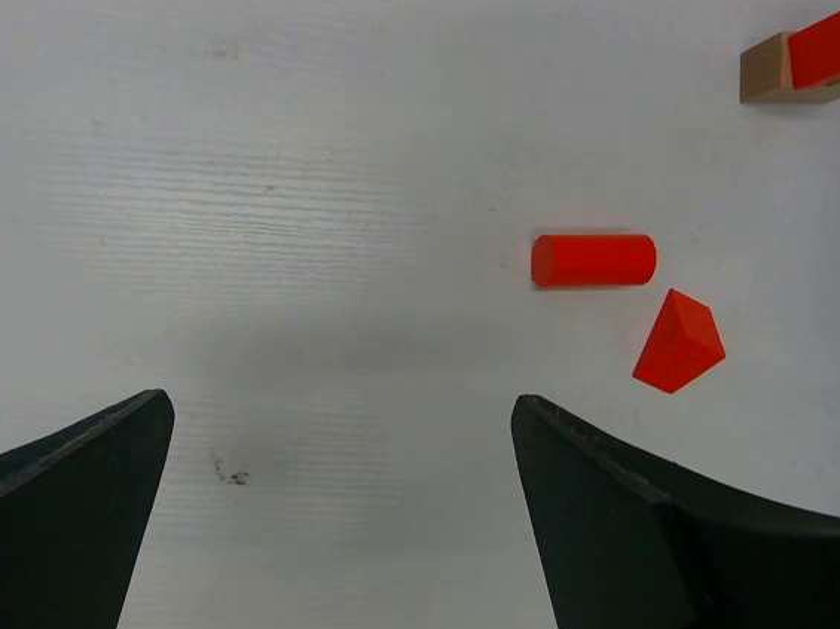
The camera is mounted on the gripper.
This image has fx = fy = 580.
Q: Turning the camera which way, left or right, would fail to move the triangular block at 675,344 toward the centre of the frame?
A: left
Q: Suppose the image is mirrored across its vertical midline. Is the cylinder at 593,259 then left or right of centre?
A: left
